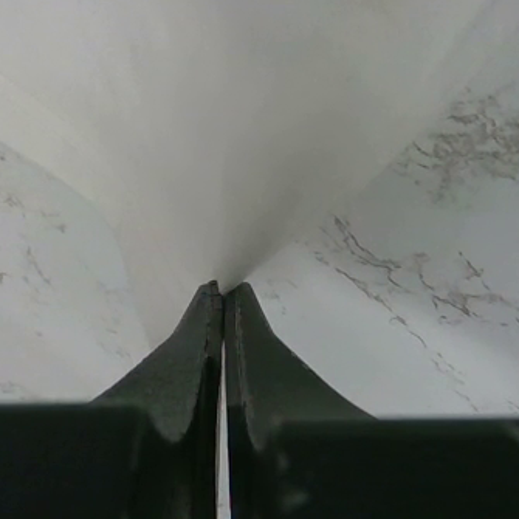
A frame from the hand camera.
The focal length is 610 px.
**How deep is the white cloth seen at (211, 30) relative to the fingertips, in the gripper's pointing direction? Write numbers in words.**
fifty-four millimetres

**How far should the hand move laterally to line up with the white cloth? Write numbers in words.**
four millimetres left

